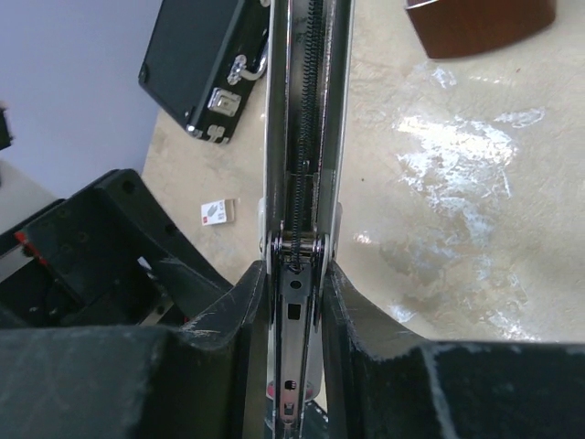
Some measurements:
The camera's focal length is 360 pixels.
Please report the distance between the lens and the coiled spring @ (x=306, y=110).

Approximately 0.104 meters.

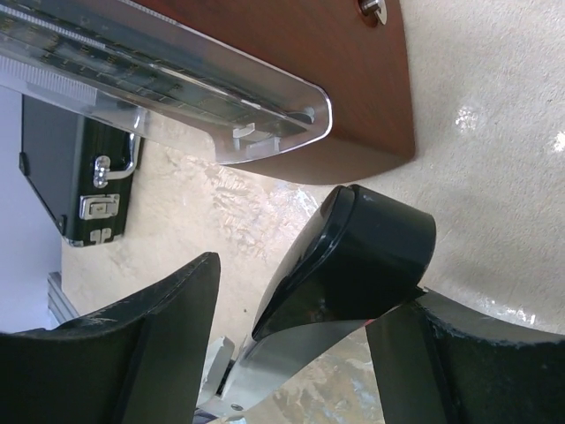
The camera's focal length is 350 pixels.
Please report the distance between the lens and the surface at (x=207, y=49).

Approximately 0.103 meters.

